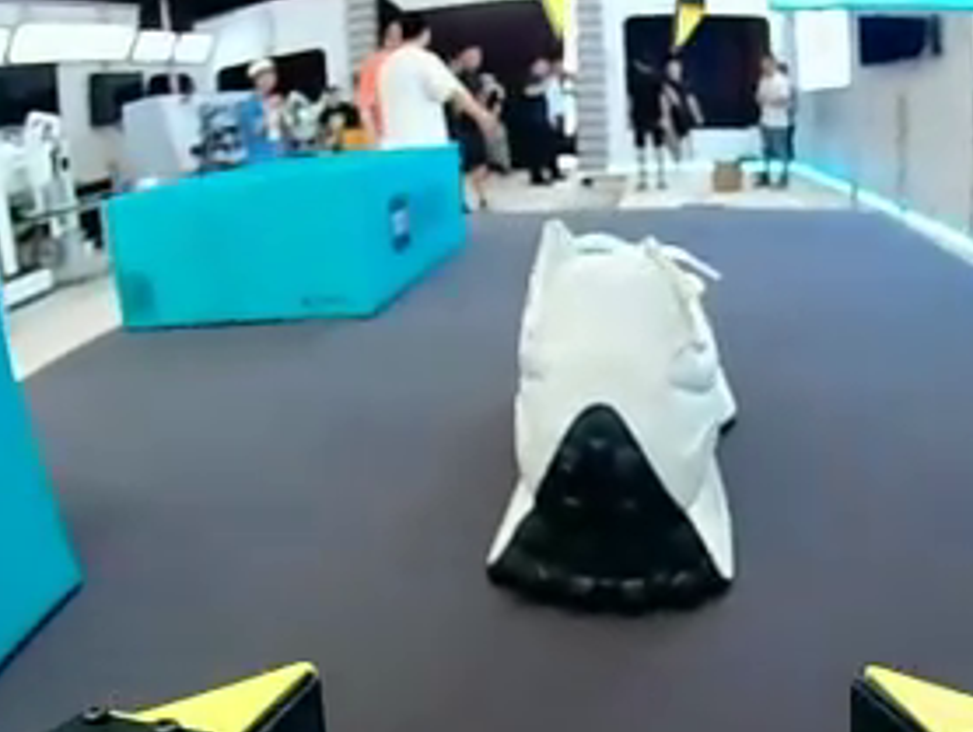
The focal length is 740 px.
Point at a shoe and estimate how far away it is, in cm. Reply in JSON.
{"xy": [617, 520], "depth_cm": 24.4}
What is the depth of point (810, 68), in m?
6.067
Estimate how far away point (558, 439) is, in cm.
24.6
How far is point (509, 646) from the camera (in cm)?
24.6
